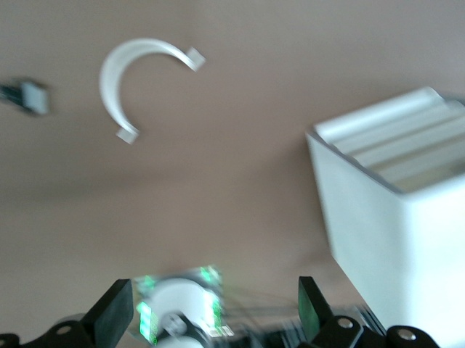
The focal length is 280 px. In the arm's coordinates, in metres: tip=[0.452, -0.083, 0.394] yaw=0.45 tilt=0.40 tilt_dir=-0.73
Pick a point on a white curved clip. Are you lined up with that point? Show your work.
White curved clip: at (129, 51)
Where the gripper would land: (193, 118)
Error right in the image ≈ -0.093 m
Error up in the image ≈ 0.118 m
Image right, in the arm's axes = (cos(yaw), sin(yaw)) = (cos(0.45), sin(0.45)) = (0.900, 0.435)
Image up, in the arm's axes = (-sin(yaw), cos(yaw)) = (-0.435, 0.900)
Move = error right · image right + error up · image up = -0.093 · (0.900, 0.435) + 0.118 · (-0.435, 0.900) = (-0.135, 0.066) m
New position = tip + move = (0.452, -0.083) + (-0.135, 0.066) = (0.317, -0.017) m
Distance to move = √((-0.135)² + 0.066²) = 0.150 m
Lined up (within 0.02 m)? 0.150 ≥ 0.02, so no
